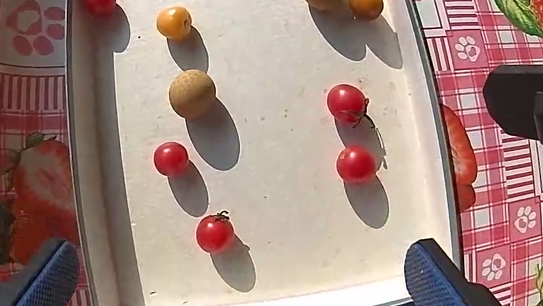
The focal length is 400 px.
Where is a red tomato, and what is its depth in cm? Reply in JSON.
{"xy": [213, 233], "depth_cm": 21.4}
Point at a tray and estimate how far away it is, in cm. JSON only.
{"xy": [320, 248], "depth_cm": 22.6}
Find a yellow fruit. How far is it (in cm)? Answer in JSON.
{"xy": [174, 19], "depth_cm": 23.4}
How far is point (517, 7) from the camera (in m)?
0.238
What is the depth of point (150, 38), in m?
0.253
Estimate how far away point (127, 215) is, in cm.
23.8
